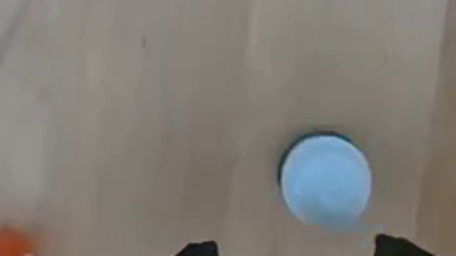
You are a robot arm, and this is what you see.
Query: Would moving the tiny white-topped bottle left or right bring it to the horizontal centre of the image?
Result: left
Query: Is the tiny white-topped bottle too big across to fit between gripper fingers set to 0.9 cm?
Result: yes
